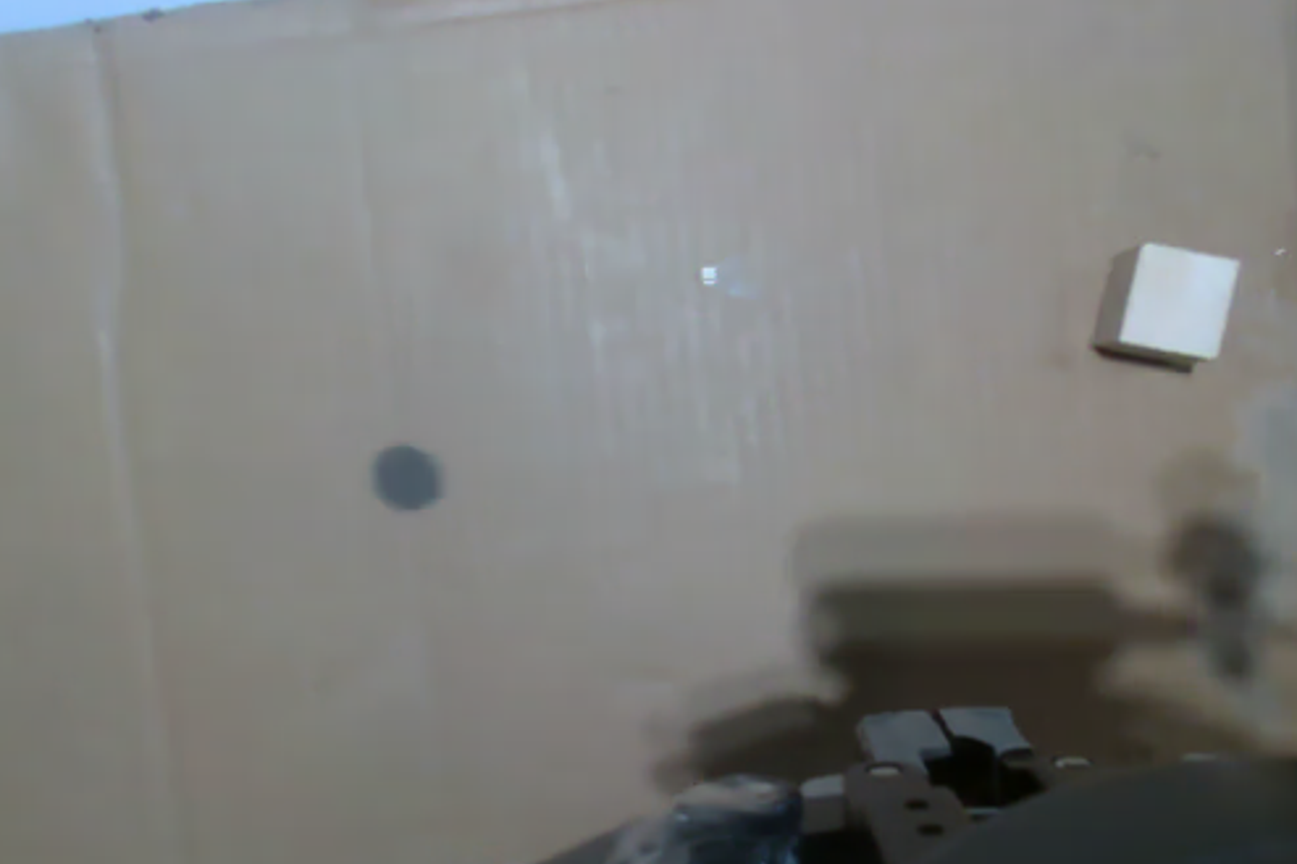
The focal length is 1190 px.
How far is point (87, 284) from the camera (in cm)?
34.1
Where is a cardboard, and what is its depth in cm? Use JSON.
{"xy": [665, 248], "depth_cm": 34.7}
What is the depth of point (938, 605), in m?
0.35
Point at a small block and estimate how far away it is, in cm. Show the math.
Position in the image: (1167, 305)
Edge pixels: (1107, 291), (1228, 317)
Size in pixels = √((1228 - 1107)² + (317 - 291)²) = 124 px
True size ≈ 3.3 cm
Distance from the camera = focal length × true size / size in pixels = 1190 × 3.3 / 124 = 31.7 cm
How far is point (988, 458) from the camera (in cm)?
35.2
